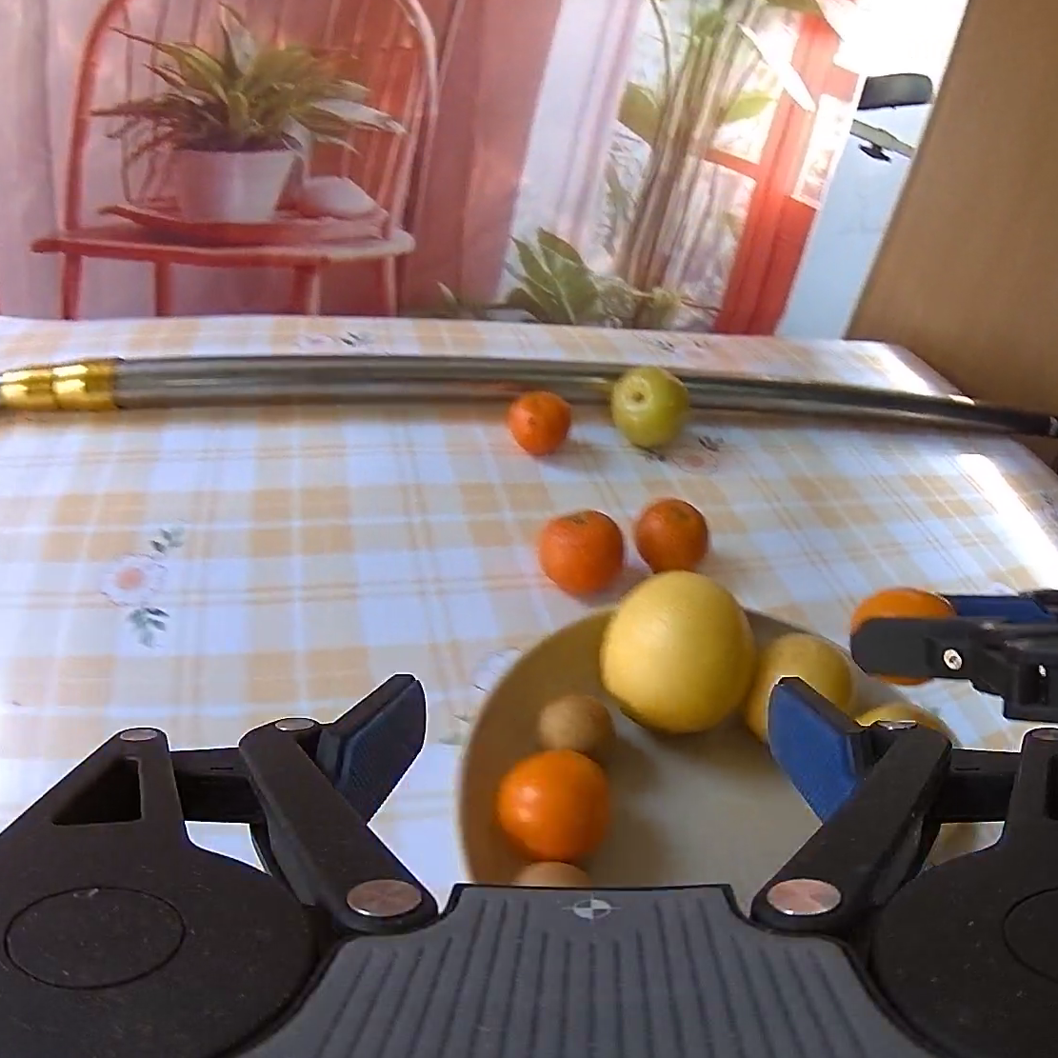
- Would denying that the long metal telescopic pole seen at column 417, row 371 is to the right of the large yellow citrus seen at column 679, row 652 be a mistake?
- no
- If I put my fingers on the left side of the small brown fruit seen at column 576, row 724, from the camera's view, are they between the small brown fruit seen at column 576, row 724 and the long metal telescopic pole seen at column 417, row 371?
- yes
- If the camera faces along -z, as in OpenGL, which would have the smaller z coordinate, the large yellow citrus seen at column 679, row 652 or the long metal telescopic pole seen at column 417, row 371?
- the long metal telescopic pole
